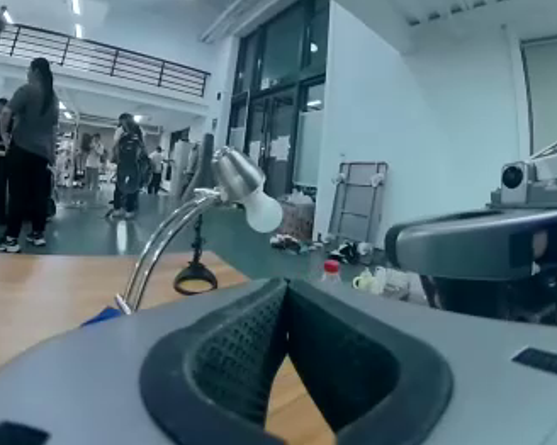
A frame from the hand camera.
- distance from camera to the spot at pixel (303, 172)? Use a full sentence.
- From where the picture was taken, the spot at pixel (303, 172) is about 404.8cm away.
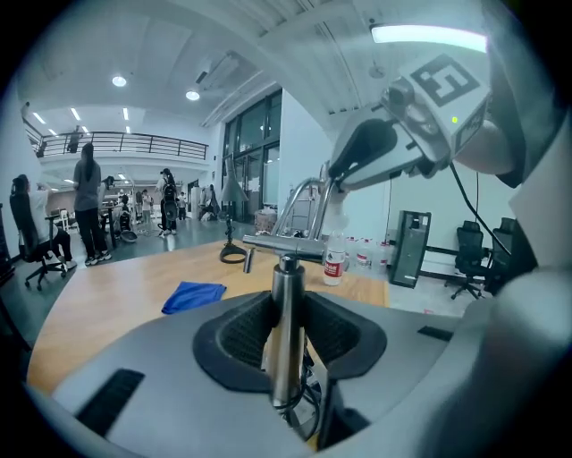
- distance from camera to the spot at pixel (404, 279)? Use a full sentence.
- From where the picture was taken, the spot at pixel (404, 279) is about 155.9cm away.
